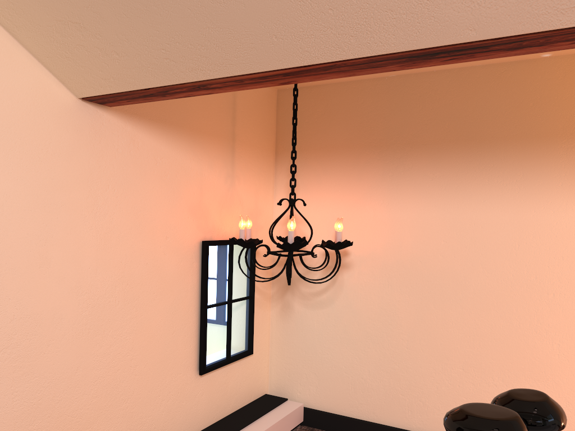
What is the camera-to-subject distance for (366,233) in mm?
2625

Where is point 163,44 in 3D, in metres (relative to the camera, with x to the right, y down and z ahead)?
(-0.34, -0.53, 1.37)

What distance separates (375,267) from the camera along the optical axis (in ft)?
8.54

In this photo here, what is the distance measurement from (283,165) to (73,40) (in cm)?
154

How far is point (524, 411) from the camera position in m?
0.84

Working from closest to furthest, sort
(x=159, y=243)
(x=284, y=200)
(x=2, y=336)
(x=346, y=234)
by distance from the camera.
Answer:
(x=2, y=336) < (x=159, y=243) < (x=346, y=234) < (x=284, y=200)

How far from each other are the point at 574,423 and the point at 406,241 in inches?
43.1

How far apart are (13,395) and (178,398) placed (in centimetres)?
82

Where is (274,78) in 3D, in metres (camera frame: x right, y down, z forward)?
(-0.04, -0.44, 1.41)

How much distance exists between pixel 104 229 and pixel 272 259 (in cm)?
123

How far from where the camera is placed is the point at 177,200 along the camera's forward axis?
2.17m

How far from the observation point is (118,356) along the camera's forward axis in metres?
1.92

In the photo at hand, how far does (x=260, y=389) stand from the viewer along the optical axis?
2880 millimetres

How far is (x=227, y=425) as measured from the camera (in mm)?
2490

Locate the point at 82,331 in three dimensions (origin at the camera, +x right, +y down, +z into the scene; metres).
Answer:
(-0.73, 0.34, 1.77)

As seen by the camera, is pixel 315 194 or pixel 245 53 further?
pixel 315 194

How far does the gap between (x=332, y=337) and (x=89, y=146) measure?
5.33 ft

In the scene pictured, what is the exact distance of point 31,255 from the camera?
5.18ft

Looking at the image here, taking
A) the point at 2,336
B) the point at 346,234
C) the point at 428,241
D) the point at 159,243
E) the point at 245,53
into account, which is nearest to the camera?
the point at 245,53

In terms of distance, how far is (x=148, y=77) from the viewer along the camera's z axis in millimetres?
1511

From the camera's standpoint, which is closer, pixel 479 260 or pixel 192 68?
pixel 192 68

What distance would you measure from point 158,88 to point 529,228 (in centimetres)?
171

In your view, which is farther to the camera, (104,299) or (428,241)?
(428,241)
